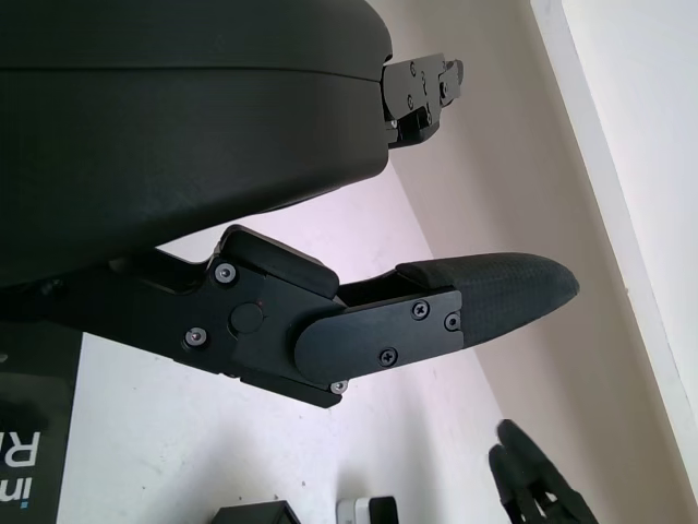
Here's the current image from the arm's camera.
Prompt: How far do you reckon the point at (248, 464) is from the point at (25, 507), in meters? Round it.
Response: 0.11 meters

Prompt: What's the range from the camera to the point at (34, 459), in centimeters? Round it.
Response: 10 centimeters

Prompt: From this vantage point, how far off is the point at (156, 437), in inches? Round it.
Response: 7 inches

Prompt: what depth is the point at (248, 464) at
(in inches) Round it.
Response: 8 inches

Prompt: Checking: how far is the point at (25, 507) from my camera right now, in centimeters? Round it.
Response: 10 centimeters

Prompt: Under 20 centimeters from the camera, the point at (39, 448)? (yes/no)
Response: yes

